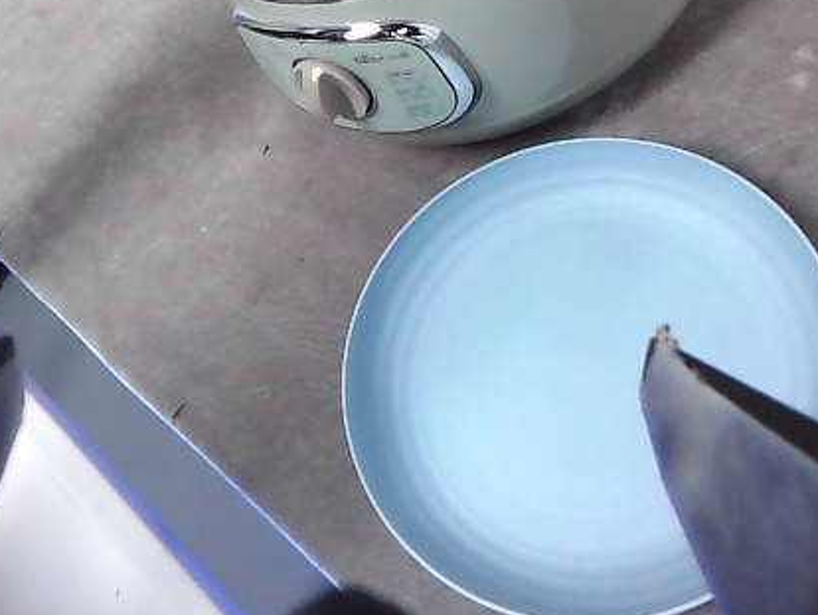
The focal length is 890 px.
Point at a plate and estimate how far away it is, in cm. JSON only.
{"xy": [510, 309], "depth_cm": 40.1}
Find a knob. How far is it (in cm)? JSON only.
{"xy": [330, 91], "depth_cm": 40.0}
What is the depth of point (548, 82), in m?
0.394
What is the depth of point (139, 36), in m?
0.642
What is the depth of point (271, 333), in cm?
46.4
